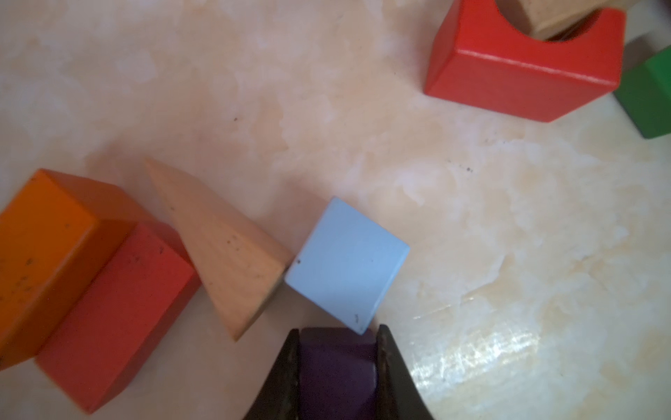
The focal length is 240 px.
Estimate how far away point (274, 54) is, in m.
0.113
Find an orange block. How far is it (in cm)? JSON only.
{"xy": [68, 219], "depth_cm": 7.7}
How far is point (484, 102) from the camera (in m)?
0.103
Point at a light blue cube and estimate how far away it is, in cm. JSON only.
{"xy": [350, 258], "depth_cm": 7.4}
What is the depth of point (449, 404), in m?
0.096
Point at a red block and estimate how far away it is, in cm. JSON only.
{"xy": [92, 356], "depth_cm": 8.4}
